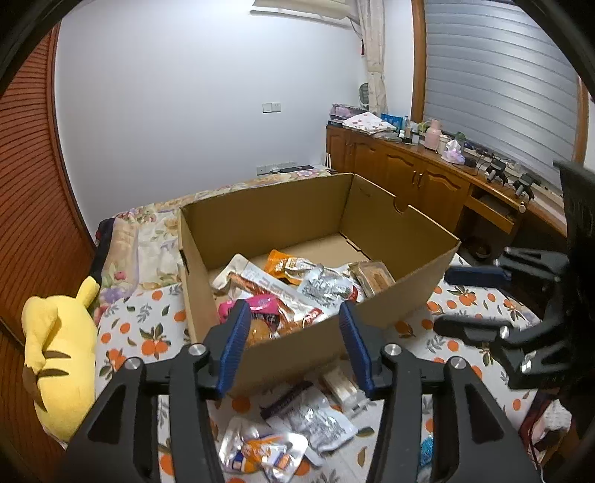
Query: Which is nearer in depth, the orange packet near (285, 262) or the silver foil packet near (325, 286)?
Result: The silver foil packet sits closer.
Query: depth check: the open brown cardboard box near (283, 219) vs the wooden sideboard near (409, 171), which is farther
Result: That would be the wooden sideboard.
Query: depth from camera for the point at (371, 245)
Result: Estimated at 384 mm.
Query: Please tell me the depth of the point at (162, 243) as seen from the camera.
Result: Somewhere near 875 mm.
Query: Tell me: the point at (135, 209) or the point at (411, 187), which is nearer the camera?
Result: The point at (135, 209) is in front.
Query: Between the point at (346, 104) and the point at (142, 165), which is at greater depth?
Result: The more distant is the point at (346, 104).
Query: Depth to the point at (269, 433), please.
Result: About 173 mm from the camera.
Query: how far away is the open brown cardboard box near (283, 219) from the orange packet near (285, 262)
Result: Roughly 75 mm.
